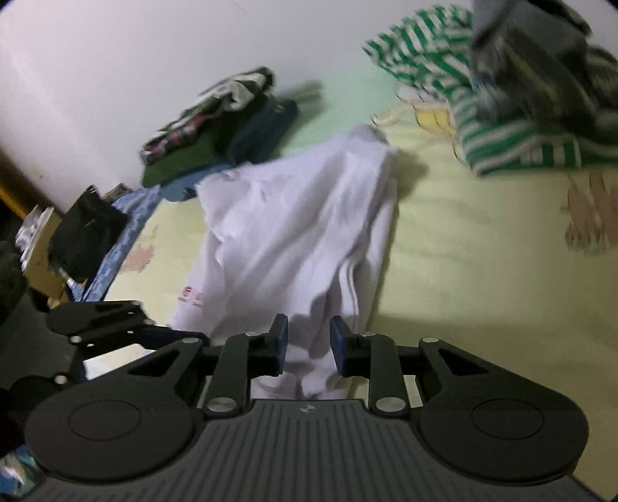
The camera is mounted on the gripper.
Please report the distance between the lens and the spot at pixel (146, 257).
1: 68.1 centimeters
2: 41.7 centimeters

2

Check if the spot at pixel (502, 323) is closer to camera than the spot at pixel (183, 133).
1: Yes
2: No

1

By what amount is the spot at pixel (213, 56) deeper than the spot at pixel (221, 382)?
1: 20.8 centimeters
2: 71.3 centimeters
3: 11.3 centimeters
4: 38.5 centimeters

4

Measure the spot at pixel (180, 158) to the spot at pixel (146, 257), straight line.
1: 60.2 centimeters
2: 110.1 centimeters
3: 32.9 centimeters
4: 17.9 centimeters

4

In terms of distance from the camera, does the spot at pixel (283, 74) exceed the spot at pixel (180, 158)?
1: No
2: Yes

2

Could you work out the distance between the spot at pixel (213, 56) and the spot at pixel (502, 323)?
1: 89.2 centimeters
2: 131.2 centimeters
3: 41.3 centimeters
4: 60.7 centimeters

4

